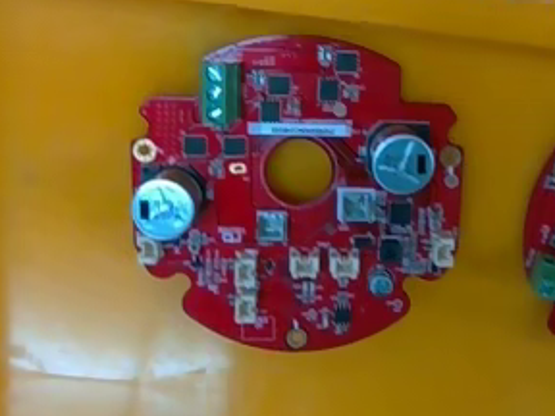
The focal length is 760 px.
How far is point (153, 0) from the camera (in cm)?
19.9
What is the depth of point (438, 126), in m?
0.212
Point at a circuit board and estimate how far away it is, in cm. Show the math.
Position in the image: (203, 191)
Opposite edges: (133, 193), (459, 193)
Size in pixels = 459 − 133 = 326 px
Actual size ≈ 8.9 cm
Distance from the camera = focal length × actual size / size in pixels = 760 × 8.9 / 326 = 20.7 cm
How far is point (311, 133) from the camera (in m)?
0.209
